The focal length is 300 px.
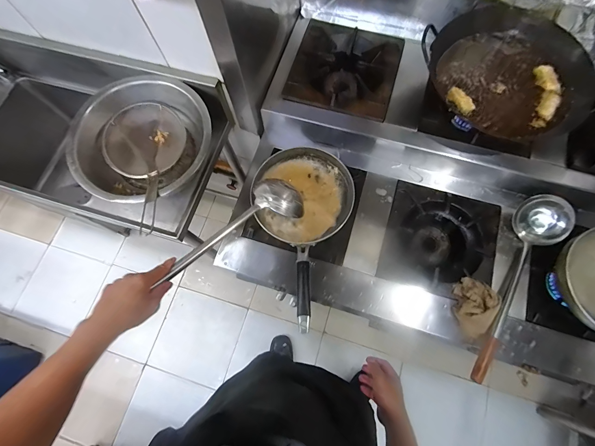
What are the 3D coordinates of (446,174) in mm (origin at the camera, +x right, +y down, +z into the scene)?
(449, -146, 891)

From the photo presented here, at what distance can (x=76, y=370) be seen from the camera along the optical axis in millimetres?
434

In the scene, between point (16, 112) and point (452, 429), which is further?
point (452, 429)

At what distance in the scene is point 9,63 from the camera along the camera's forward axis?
2.961ft

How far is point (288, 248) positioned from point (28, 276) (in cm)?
153.3

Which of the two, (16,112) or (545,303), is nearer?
(545,303)

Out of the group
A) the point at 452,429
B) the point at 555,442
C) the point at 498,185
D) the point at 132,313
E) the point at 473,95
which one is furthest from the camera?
the point at 452,429

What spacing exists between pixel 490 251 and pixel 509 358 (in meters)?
0.273

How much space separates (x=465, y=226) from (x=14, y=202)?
86.25 inches

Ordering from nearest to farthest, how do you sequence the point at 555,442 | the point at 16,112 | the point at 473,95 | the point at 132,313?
the point at 132,313
the point at 473,95
the point at 16,112
the point at 555,442

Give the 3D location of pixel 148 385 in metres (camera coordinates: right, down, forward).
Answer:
(-0.685, 0.748, 1.362)

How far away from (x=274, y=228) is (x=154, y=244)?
1.048 meters

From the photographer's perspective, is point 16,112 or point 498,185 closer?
point 498,185

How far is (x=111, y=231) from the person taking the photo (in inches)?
62.02

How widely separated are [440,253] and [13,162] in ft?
4.707

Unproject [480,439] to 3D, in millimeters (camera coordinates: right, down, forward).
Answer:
(816, 967, 1321)

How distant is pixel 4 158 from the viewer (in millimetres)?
984

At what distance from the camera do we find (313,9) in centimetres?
93.4

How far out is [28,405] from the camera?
0.387 m

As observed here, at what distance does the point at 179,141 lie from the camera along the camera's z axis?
0.808m

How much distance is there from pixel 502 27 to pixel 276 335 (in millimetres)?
1383

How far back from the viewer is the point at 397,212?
0.861 meters

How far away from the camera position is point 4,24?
0.982 meters
